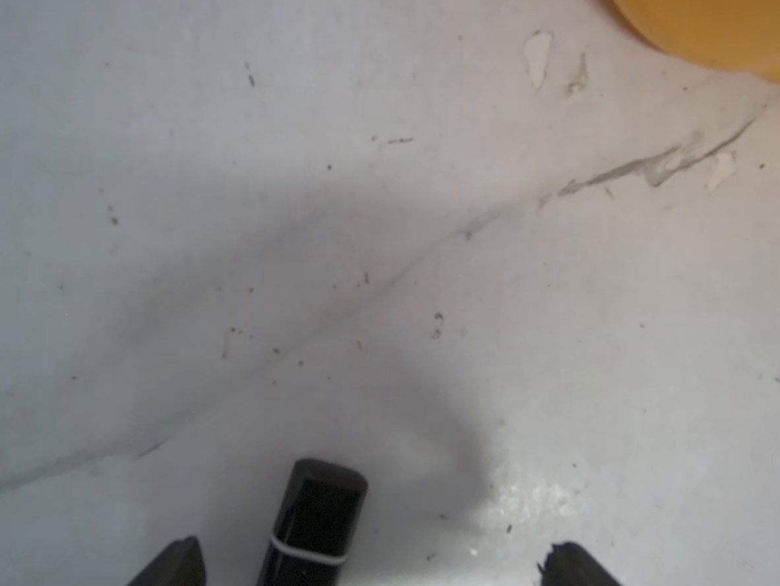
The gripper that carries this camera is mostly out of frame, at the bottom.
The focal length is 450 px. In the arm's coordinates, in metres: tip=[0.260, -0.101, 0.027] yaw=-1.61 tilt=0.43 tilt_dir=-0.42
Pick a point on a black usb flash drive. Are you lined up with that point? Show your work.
Black usb flash drive: pixel (298, 585)
Spot straight below the gripper: (373, 533)
Gap right in the picture ≈ -0.018 m
Gap up in the picture ≈ -0.006 m
Picture right, in the arm's axes = (cos(yaw), sin(yaw)) = (cos(-1.61), sin(-1.61)) = (-0.039, -0.999)
Picture up, in the arm's axes = (-sin(yaw), cos(yaw)) = (0.999, -0.039)
Move = gap right × picture right + gap up × picture up = -0.018 × (-0.039, -0.999) + (-0.006) × (0.999, -0.039) = (-0.005, 0.018) m
New position = tip + move = (0.260, -0.101) + (-0.005, 0.018) = (0.255, -0.083) m
Length of the move = √((-0.005)² + 0.018²) = 0.019 m
Lined up (within 0.02 m)? 0.019 < 0.02, so yes
